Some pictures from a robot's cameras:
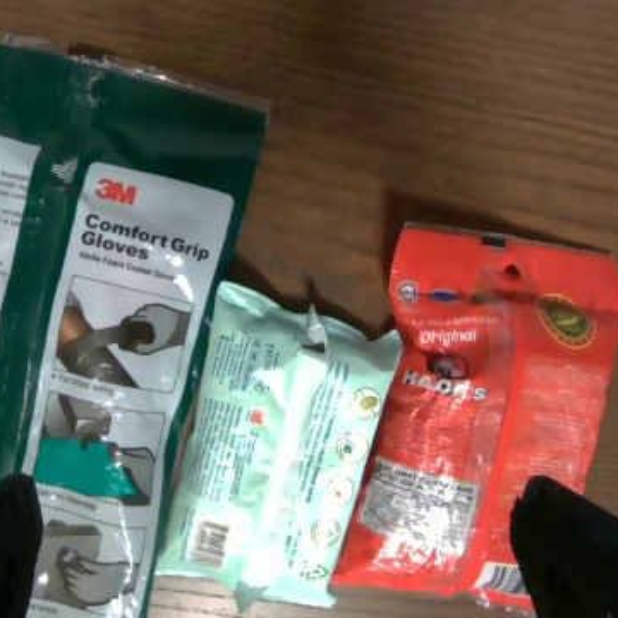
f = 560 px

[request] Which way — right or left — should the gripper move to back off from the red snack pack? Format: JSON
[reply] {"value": "left"}
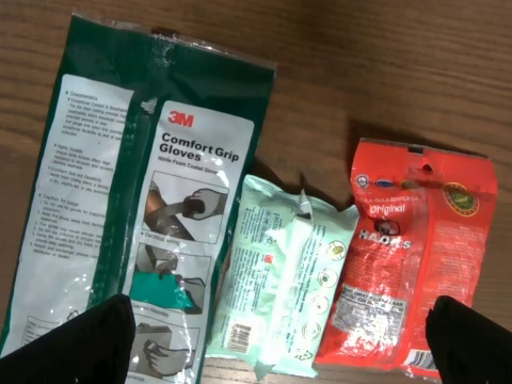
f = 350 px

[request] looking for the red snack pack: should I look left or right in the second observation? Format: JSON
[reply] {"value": "right"}
